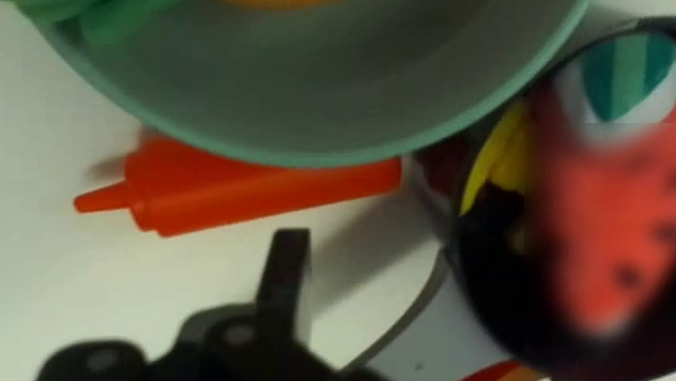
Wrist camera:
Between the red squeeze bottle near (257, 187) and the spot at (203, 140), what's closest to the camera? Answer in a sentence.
Between the red squeeze bottle near (257, 187) and the spot at (203, 140), the lens is nearest to the spot at (203, 140).

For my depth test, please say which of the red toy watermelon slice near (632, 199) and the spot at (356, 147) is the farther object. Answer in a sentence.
Of the red toy watermelon slice near (632, 199) and the spot at (356, 147), the more remote from the camera is the red toy watermelon slice near (632, 199).

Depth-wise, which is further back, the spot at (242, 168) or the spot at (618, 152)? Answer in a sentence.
Given the spot at (242, 168) and the spot at (618, 152), the farther one from the lens is the spot at (242, 168).

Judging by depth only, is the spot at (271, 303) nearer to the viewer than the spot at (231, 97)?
yes

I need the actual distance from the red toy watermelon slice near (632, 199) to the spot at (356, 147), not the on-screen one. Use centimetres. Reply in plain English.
Straight-line distance, the red toy watermelon slice near (632, 199) to the spot at (356, 147): 9 cm.

